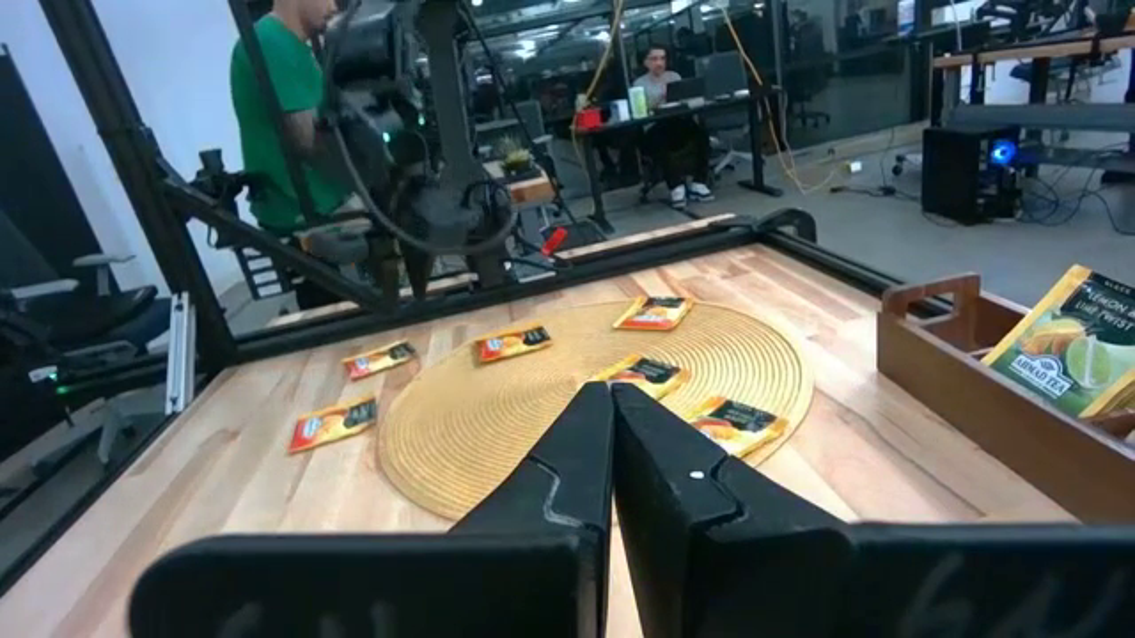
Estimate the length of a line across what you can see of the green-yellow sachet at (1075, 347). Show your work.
True size: about 7.1 cm
Edges: (1043, 397), (1120, 282)
Size in the image = sqrt((1120 - 1043)^2 + (397 - 282)^2) = 138 px
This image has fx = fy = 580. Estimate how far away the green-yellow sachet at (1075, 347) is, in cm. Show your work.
Distance from the camera = focal length * true size / size in the image = 580 * 7.1 / 138 = 29.8 cm
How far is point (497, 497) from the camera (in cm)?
6.5
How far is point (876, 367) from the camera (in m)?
0.44
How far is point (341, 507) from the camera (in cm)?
41.3
